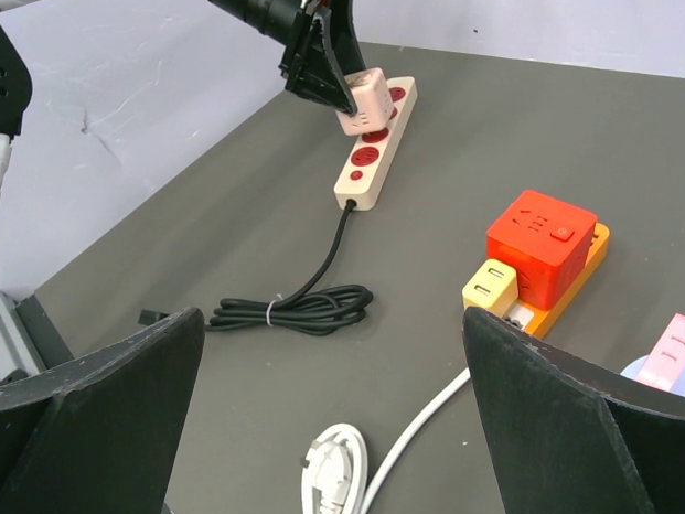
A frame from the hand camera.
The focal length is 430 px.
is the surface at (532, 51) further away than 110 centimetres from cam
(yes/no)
no
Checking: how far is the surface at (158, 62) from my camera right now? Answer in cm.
68.8
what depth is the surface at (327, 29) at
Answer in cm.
45.0
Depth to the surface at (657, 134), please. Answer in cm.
46.3
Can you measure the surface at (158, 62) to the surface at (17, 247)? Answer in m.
0.361
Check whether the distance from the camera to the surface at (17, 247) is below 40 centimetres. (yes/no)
no
